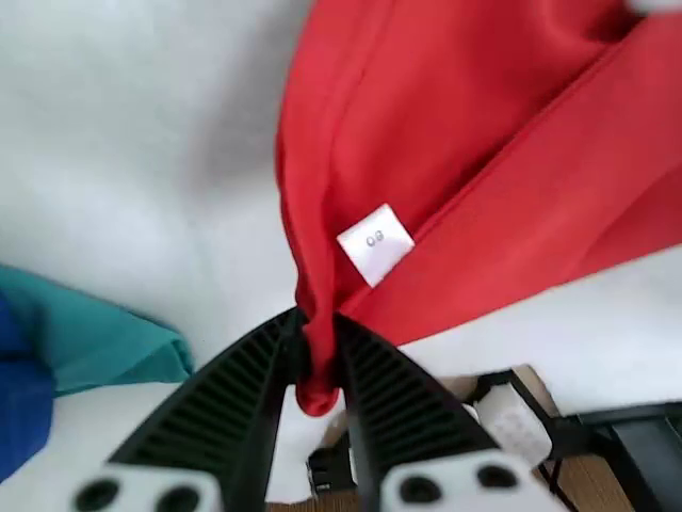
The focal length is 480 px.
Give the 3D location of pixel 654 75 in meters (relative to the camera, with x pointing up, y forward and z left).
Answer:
(0.056, 0.150, -0.098)

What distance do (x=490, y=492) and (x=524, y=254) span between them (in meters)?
0.12

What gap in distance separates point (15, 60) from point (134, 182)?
4.8 centimetres

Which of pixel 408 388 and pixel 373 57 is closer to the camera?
pixel 408 388

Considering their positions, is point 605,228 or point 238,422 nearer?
point 238,422

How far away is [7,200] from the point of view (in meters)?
0.17

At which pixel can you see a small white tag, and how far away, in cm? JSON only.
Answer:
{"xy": [375, 243], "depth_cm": 16.5}

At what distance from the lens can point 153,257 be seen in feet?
0.61

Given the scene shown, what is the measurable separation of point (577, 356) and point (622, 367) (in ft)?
0.10

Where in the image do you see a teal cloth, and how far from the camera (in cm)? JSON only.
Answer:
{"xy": [101, 336], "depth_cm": 18.8}

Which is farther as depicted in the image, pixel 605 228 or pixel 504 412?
pixel 504 412

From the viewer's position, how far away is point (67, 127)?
154mm

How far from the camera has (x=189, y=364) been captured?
0.707 feet

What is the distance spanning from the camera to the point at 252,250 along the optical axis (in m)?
0.19

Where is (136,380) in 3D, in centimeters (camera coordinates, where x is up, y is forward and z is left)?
(-5.5, 21.5, 9.1)

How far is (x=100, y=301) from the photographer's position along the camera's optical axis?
0.633 ft

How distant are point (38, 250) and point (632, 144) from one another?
214mm

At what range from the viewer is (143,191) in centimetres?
16.9

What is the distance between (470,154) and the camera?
0.16m
